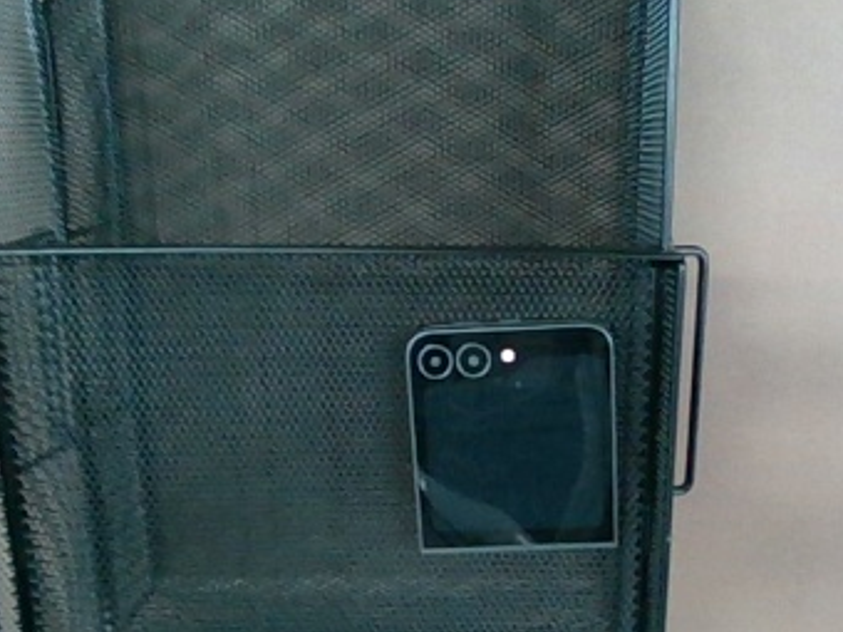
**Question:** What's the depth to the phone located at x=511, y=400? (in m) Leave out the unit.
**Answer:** 0.334

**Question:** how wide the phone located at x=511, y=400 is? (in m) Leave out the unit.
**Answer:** 0.070

